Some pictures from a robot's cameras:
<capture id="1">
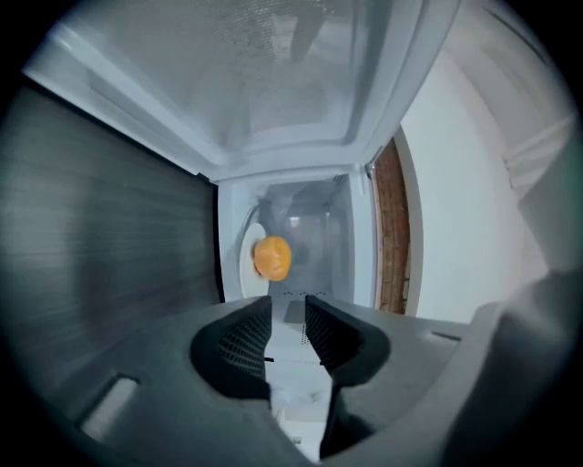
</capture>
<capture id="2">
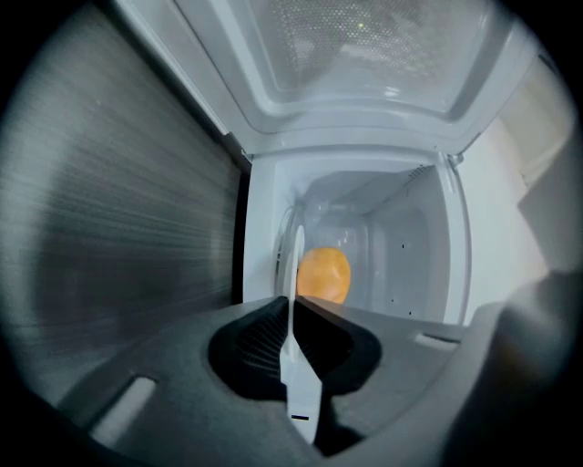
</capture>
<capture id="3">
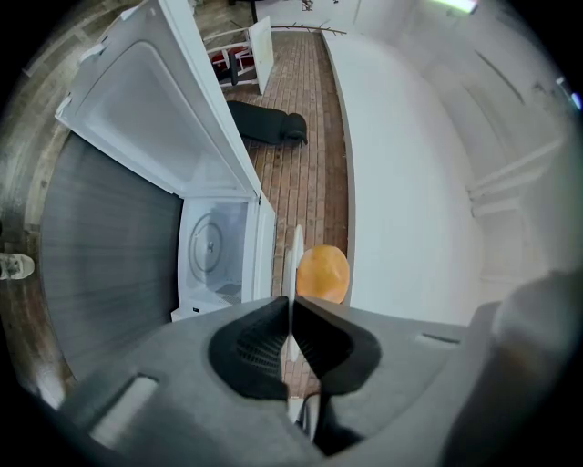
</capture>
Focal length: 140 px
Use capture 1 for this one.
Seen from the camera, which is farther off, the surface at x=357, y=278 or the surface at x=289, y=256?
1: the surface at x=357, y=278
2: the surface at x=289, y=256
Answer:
2
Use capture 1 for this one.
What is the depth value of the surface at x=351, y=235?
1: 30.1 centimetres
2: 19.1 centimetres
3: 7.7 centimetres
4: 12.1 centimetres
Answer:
2
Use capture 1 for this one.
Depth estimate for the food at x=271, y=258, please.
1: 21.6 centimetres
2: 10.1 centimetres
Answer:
1
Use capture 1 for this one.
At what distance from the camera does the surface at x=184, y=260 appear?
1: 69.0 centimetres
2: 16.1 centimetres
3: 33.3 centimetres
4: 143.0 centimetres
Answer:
2
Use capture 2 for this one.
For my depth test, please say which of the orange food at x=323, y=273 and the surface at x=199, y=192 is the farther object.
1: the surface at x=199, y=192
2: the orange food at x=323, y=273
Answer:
2
